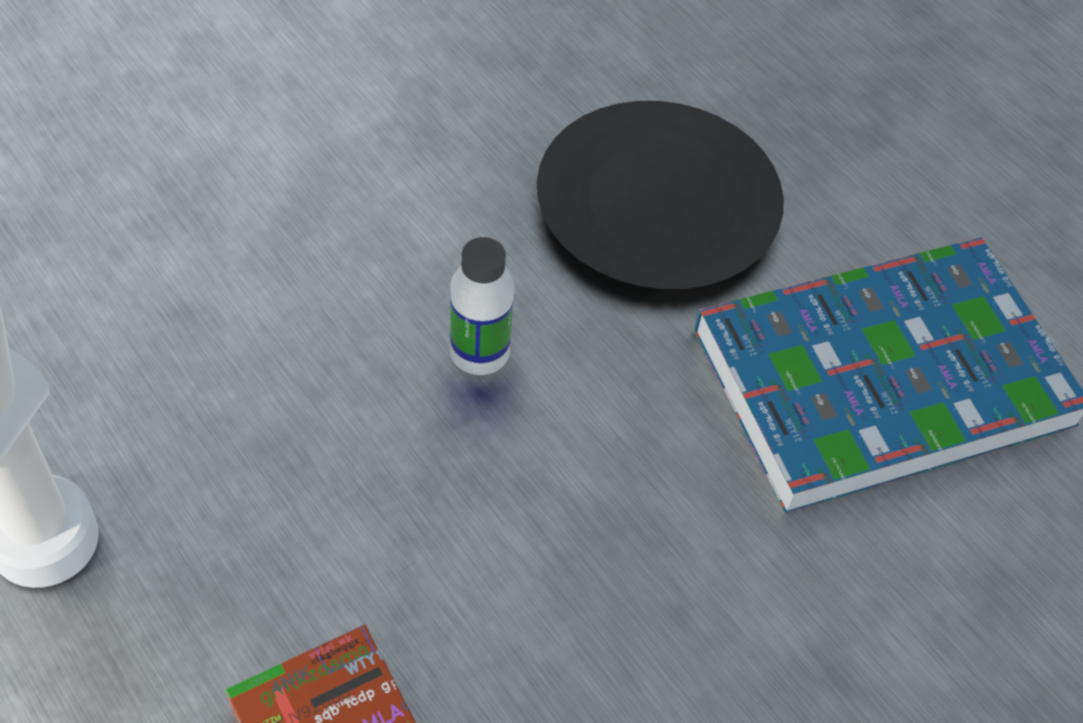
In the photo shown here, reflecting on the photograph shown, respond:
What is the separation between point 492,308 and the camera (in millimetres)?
992

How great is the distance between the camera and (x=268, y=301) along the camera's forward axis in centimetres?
108.2

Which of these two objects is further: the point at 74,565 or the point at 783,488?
the point at 783,488

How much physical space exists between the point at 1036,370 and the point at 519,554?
40.4cm

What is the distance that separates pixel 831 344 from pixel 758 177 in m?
0.18

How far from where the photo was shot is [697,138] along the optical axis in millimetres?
1189

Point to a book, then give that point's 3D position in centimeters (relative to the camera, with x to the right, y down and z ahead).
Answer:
(887, 372), at (25.0, 0.8, 104.4)

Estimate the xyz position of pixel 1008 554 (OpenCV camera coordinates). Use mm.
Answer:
(322, 133, 997)

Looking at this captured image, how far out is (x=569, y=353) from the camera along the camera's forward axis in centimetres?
107.1

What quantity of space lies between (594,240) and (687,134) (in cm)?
14.1

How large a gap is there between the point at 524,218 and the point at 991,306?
0.36 meters

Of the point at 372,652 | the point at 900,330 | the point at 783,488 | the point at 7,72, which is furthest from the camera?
the point at 7,72

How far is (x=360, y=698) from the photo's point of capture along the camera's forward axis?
0.88 metres

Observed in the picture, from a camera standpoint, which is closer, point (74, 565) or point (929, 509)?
point (74, 565)

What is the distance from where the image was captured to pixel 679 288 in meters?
1.09

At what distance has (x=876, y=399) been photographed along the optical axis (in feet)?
3.38

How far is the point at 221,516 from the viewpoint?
978mm

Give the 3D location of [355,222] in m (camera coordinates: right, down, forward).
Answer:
(-0.145, -0.109, 1.130)
